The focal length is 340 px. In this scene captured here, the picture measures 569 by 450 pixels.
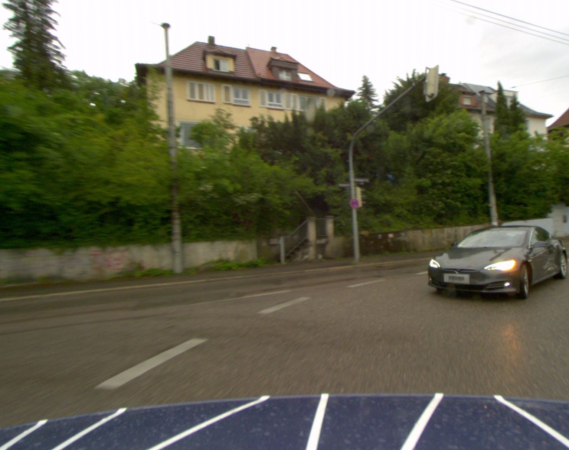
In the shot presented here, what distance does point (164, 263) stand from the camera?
1317 cm

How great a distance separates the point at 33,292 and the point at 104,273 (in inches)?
75.3

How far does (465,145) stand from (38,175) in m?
20.6

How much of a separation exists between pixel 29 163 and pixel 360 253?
12878 mm

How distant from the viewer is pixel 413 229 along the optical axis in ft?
59.1

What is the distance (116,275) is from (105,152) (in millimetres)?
4519

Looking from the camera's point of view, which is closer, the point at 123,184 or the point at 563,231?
the point at 123,184

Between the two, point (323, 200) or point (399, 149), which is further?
point (399, 149)

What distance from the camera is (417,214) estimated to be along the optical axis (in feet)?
58.3

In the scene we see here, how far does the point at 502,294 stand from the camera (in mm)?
6171

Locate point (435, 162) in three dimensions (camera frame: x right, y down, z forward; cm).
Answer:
(871, -353, 1821)

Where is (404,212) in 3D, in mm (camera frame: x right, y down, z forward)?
(6652, -676, 17716)

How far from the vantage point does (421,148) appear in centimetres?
1787

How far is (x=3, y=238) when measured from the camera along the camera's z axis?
11.4 meters

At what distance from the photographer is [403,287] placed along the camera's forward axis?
980 cm

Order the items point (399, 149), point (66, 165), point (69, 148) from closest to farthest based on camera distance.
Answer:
point (69, 148)
point (66, 165)
point (399, 149)

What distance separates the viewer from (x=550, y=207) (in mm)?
20230

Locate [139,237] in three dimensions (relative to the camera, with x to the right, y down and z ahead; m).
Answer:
(-5.13, 0.45, 13.02)

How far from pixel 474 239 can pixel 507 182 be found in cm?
390

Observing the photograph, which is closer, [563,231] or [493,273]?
[493,273]

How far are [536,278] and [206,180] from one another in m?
10.8

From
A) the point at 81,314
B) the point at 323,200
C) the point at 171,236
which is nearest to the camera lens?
the point at 81,314

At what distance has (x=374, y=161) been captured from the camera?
17.4m
